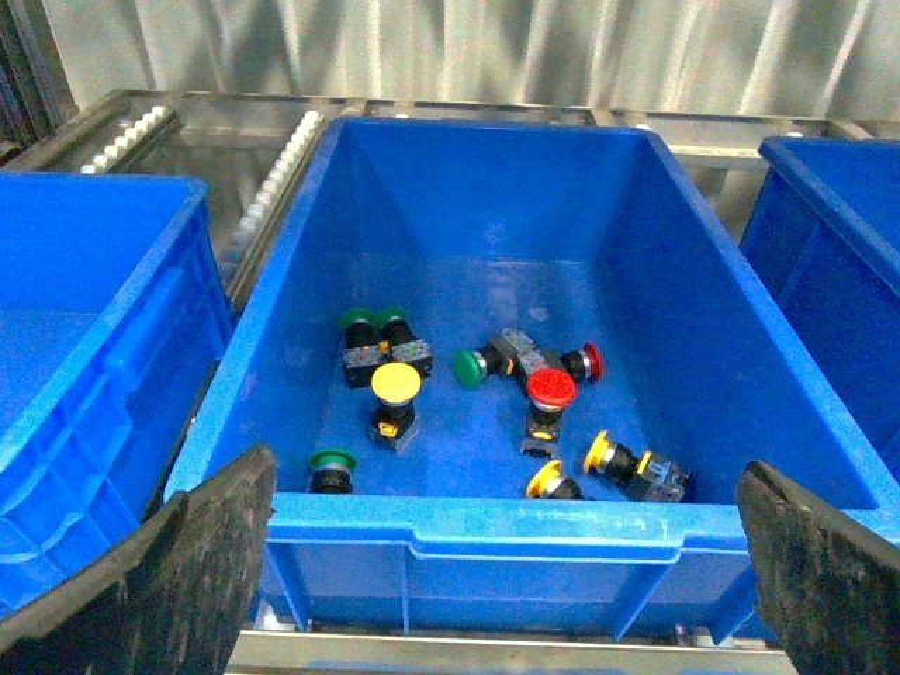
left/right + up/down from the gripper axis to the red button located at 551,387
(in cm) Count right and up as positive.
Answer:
7.2, -18.0
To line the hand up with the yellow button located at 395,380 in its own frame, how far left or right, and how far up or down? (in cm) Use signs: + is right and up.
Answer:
-5.1, -18.1
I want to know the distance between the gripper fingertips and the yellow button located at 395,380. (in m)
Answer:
0.355
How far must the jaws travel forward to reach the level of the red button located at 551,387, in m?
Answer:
0.289
